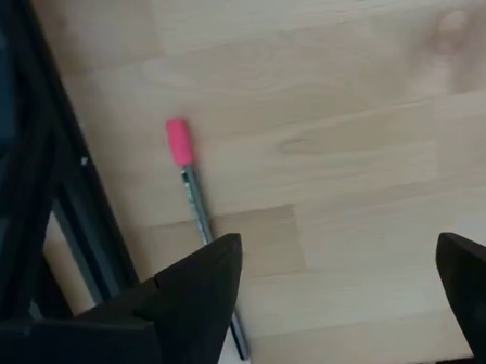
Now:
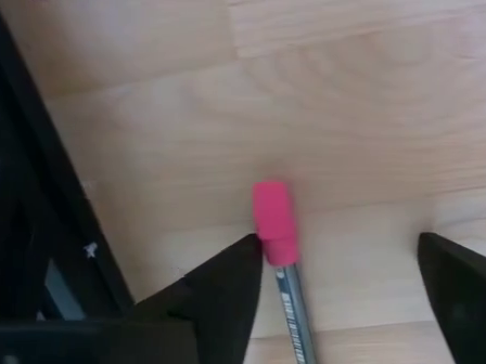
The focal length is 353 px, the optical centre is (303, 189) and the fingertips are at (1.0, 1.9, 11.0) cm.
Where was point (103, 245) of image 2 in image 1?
[90, 160]
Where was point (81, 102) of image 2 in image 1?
[82, 79]
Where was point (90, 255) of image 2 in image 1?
[83, 163]
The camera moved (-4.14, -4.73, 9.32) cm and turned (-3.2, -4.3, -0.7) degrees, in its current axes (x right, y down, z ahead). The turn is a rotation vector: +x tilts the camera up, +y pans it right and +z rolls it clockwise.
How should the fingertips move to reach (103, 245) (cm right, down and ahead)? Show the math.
Match in image 1: (90, 160)
Lens distortion: small
Corrected for the turn = (90, 160) rotated by (3.2, 4.3, 0.7) degrees = (124, 139)
Shift in y = 139 − 245 = -106 px
Pixels from centre = 139 − 189 = -50 px
Depth = (focal length × move down − pixels from centre × move ahead) ÷ shift = (353 × (-4.73) − (-50) × 9.32) ÷ (-106) = (-1669.69 − (-466)) ÷ (-106) = -1203.69 ÷ (-106) = 11.4 cm
Right of the camera = (x − centre x) × depth ÷ focal length = (103 − 303) × 11.4 ÷ 353 = -6.5 cm
Down from the camera = (y − centre y) × depth ÷ focal length = (245 − 189) × 11.4 ÷ 353 = 1.8 cm
From the fingertips = (right, down, depth) − fingertips = (-6.5, 1.8, 11.4) − (1.0, 1.9, 11.0) = (-7.5, -0.1, 0.4) cm
Is that point where the fingertips would close? no
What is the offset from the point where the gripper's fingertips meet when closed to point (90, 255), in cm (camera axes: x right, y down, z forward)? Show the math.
Match in image 1: (83, 163)
Lens distortion: small
Corrected for the turn = (83, 163) rotated by (3.2, 4.3, 0.7) degrees = (118, 142)
Shift in y = 142 − 255 = -113 px
Pixels from centre = 142 − 189 = -47 px
Depth = (focal length × move down − pixels from centre × move ahead) ÷ shift = (353 × (-4.73) − (-47) × 9.32) ÷ (-113) = (-1669.69 − (-438.04)) ÷ (-113) = -1231.65 ÷ (-113) = 10.9 cm
Right of the camera = (x − centre x) × depth ÷ focal length = (90 − 303) × 10.9 ÷ 353 = -6.6 cm
Down from the camera = (y − centre y) × depth ÷ focal length = (255 − 189) × 10.9 ÷ 353 = 2.0 cm
From the fingertips = (right, down, depth) − fingertips = (-6.6, 2.0, 10.9) − (1.0, 1.9, 11.0) = (-7.6, 0.1, -0.1) cm
Is that point where the fingertips would close? no
